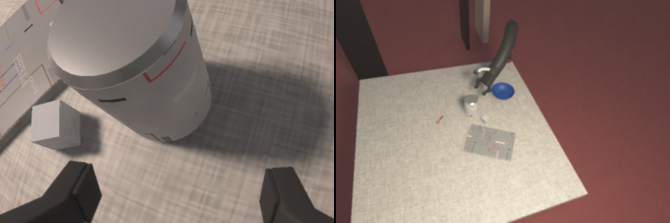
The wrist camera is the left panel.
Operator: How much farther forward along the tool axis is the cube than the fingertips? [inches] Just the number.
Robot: 3.2
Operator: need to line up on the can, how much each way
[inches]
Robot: 0.7 to the left, then 1.7 up
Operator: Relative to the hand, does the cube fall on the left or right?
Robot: left
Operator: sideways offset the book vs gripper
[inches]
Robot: 8.6 to the left
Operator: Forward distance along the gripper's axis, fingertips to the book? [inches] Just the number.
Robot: 5.5
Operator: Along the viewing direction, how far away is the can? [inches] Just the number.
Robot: 3.9
